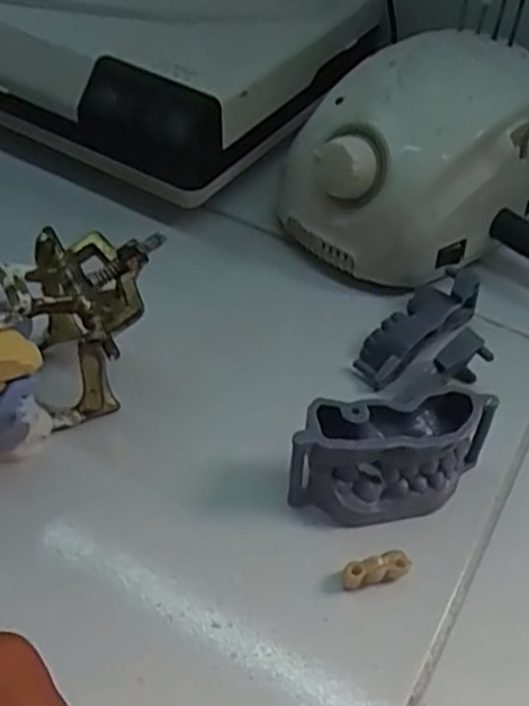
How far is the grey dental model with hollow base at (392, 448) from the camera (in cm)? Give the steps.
Edge pixels: (289, 467), (481, 449)
Actual span ≈ 7.5 cm
Span in the image = sqrt((481 - 289)^2 + (467 - 449)^2) = 193 px
Focal length ≈ 730 px
Distance = focal length * actual span / span in the image = 730 * 7.5 / 193 = 28.4 cm
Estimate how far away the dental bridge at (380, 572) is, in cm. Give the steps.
Edge pixels: (340, 580), (410, 560)
Actual span ≈ 2.7 cm
Span in the image = sqrt((410 - 340)^2 + (580 - 560)^2) = 73 px
Distance = focal length * actual span / span in the image = 730 * 2.7 / 73 = 27.0 cm
